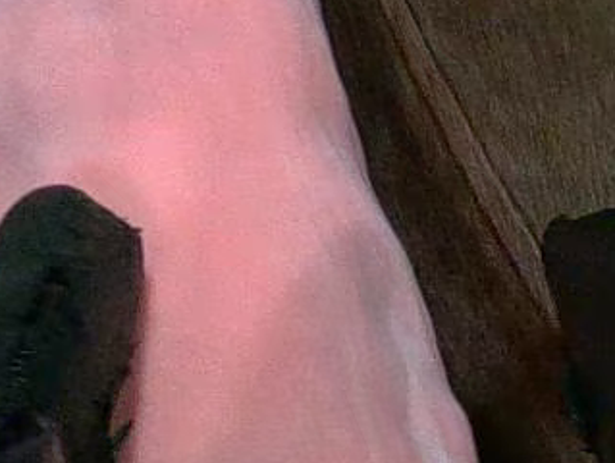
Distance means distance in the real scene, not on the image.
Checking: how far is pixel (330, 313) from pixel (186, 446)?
1.0 inches
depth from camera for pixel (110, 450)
3.5 inches
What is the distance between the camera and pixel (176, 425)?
3.6 inches
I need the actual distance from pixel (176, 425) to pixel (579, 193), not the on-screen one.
3.2 inches
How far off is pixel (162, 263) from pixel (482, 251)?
2.5 inches
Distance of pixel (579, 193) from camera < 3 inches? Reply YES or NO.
NO
